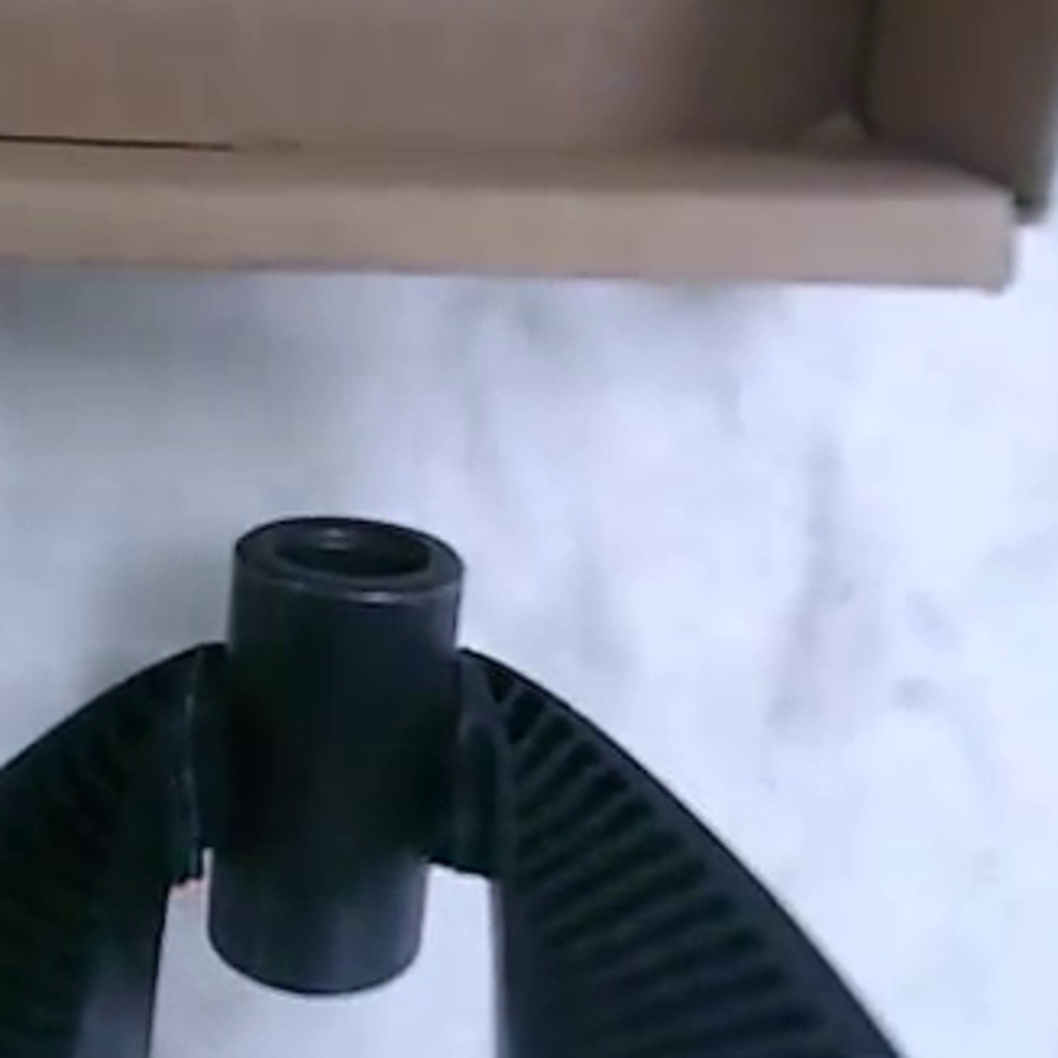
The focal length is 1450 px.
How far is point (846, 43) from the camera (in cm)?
12.6
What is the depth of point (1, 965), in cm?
9.1
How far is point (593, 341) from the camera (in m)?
0.14
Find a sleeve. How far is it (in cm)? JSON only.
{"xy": [338, 745], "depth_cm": 11.8}
